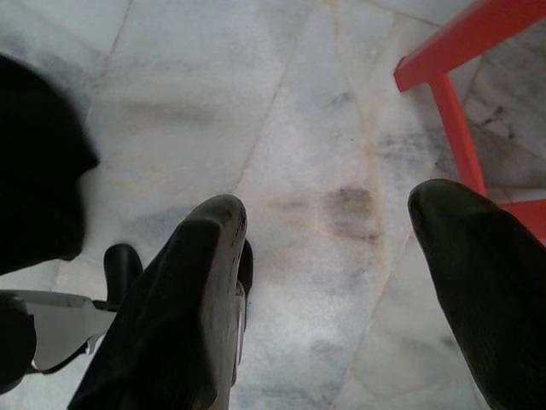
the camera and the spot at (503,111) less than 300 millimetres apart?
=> No.
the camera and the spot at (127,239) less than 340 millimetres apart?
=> No.
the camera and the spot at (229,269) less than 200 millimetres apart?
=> Yes.
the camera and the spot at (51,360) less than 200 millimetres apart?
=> No.
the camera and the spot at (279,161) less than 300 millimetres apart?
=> No.
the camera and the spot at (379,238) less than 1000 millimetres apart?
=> Yes.
